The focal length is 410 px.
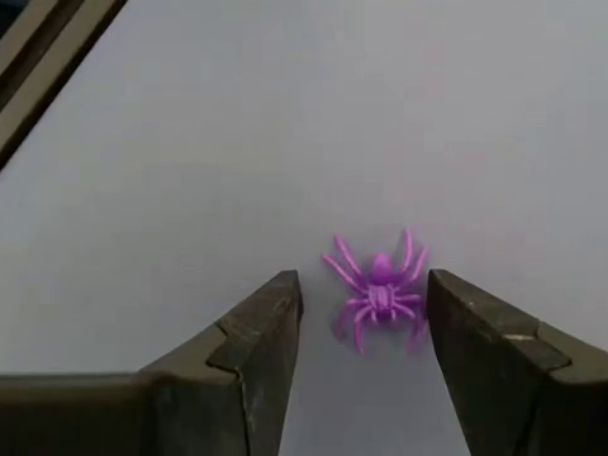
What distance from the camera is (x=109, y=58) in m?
0.108

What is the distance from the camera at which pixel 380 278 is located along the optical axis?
0.101 metres

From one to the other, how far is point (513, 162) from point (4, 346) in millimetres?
134

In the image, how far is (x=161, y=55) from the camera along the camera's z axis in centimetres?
10.8

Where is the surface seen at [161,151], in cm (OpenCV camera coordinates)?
(-3.6, -1.9, 10.5)

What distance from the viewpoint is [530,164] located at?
107 mm

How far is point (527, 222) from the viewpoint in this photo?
0.105m

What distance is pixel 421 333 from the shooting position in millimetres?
101

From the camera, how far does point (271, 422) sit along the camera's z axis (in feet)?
0.259

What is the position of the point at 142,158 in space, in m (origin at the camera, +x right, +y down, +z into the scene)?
(-0.041, -0.017, 0.105)

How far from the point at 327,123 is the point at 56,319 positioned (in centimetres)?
8.2

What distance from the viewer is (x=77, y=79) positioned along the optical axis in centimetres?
10.7

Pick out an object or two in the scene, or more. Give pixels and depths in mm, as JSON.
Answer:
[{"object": "small purple plastic spider", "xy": [379, 290], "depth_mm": 100}, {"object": "grey table", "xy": [171, 151], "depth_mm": 105}]

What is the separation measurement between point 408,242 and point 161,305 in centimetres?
6.3

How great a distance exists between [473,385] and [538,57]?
90 mm
